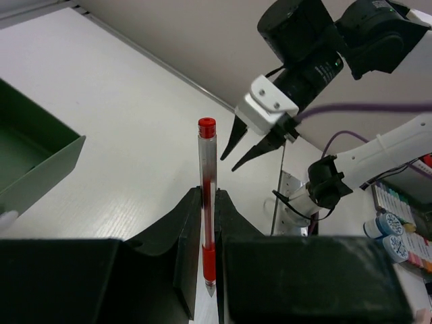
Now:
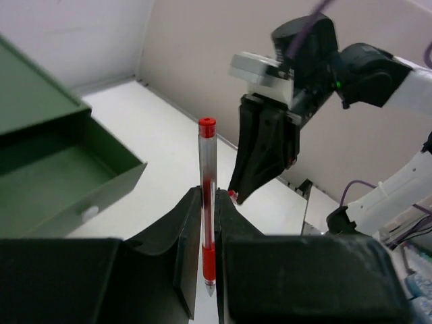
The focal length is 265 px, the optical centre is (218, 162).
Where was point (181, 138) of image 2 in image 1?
[139, 84]
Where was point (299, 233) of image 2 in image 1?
[276, 185]
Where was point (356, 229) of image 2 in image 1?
[342, 180]
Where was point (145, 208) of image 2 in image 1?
[102, 178]
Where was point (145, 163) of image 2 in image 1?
[83, 136]
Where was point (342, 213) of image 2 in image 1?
[328, 163]
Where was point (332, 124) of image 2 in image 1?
hidden
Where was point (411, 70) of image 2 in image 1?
moved
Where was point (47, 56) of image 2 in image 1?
out of view
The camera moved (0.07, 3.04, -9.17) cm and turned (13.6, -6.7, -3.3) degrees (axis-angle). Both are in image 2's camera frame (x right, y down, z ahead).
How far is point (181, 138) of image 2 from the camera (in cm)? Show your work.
Match in image 1: (139, 84)
Lens distortion: small
Without the rotation = (139, 84) rotated by (-13.6, 6.7, 3.3) degrees = (177, 147)
Disparity in y = 147 − 138 = 9 px, too small to triangulate
Depth ≈ 78.1 cm
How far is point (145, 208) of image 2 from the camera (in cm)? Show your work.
Match in image 1: (102, 178)
Lens distortion: small
Without the rotation = (102, 178) rotated by (-13.6, 6.7, 3.3) degrees = (131, 235)
Disparity in y = 235 − 208 = 27 px
Pixels from centre = 235 − 162 = 73 px
Depth = (focal length × move down − pixels from centre × move ahead) / disparity = (265 × 3.04 − 73 × (-9.17)) / 27 = (805.6 − (-669.41)) / 27 = 1475.01 / 27 = 54.6 cm
